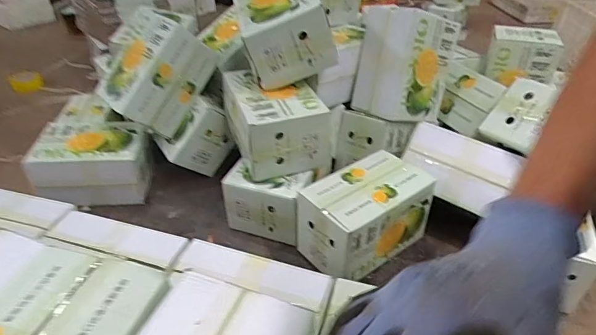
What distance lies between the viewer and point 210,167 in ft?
3.853

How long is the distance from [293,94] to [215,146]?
33.1cm

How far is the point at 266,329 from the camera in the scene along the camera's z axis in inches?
15.07

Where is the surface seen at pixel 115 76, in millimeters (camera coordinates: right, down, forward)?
(-476, -237, 1049)

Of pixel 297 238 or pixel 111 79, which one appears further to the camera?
pixel 111 79

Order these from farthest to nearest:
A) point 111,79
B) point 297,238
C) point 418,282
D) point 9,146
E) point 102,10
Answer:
point 102,10 → point 9,146 → point 111,79 → point 297,238 → point 418,282

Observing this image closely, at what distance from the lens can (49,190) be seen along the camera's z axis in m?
1.063

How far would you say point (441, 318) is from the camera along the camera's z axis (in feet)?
0.698

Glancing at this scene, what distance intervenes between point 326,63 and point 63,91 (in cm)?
166.0

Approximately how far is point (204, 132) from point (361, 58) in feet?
1.526

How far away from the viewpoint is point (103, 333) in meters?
0.385

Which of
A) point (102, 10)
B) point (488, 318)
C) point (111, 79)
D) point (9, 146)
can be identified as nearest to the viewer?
point (488, 318)

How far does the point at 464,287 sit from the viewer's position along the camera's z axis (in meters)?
0.220

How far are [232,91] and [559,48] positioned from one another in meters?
0.952

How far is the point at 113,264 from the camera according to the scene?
17.51 inches

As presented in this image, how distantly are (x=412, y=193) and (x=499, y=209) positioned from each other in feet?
1.900

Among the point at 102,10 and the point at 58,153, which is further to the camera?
the point at 102,10

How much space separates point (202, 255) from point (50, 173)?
0.578 m

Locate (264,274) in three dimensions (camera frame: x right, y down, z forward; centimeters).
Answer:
(-5.4, 17.7, 66.4)

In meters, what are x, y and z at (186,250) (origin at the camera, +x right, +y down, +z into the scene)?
(-0.194, 0.146, 0.702)

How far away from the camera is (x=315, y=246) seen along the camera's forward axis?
87.3 centimetres

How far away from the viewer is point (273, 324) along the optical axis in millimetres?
387

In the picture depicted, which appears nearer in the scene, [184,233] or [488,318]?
[488,318]
